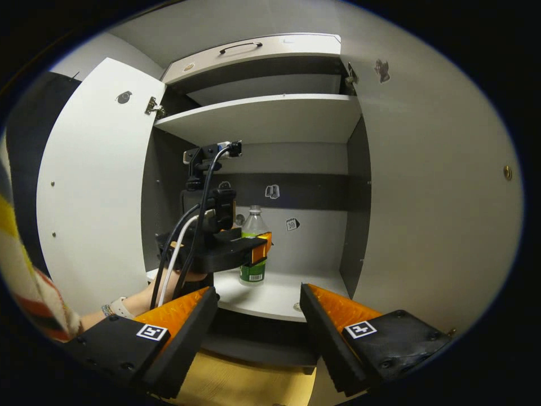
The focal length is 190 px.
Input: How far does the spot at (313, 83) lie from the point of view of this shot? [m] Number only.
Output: 0.402
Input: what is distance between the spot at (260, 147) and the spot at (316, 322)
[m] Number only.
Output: 0.533
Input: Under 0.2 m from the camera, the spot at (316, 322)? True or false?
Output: true
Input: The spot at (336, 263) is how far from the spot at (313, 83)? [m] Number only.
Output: 0.598
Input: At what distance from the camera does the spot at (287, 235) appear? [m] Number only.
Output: 0.505
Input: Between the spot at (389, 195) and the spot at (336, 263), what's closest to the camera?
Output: spot at (389, 195)
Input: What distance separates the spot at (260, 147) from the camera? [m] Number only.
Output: 0.537
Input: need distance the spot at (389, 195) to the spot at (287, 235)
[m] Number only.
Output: 0.356
